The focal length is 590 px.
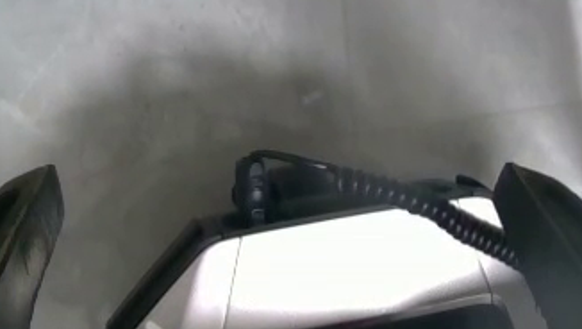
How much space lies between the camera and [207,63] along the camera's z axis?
2.024 feet

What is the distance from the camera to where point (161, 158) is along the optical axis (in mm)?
636

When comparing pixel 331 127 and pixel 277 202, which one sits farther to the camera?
pixel 331 127

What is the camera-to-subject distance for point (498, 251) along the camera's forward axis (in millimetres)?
462

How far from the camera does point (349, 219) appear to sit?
438 millimetres

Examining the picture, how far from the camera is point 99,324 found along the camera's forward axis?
2.237 ft

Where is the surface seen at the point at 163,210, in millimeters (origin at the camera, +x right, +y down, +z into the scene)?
(-147, 53, 654)

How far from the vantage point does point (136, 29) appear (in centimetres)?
59.0

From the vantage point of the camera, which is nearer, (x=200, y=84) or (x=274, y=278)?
(x=274, y=278)

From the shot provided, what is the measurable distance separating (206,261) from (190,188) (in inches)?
9.38

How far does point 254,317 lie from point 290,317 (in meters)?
0.029

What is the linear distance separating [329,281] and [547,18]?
426 millimetres

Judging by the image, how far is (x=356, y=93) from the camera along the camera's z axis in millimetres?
662

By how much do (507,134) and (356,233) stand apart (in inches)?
14.03

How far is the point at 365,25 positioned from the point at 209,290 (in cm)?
35.0

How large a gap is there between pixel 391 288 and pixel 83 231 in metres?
0.362

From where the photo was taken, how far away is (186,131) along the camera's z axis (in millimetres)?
633

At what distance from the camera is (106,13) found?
0.578 metres

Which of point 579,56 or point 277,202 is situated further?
point 579,56

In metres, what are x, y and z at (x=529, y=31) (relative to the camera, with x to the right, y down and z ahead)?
(0.263, -0.146, 0.686)

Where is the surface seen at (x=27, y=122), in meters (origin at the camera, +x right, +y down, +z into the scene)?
(-0.276, -0.044, 0.591)
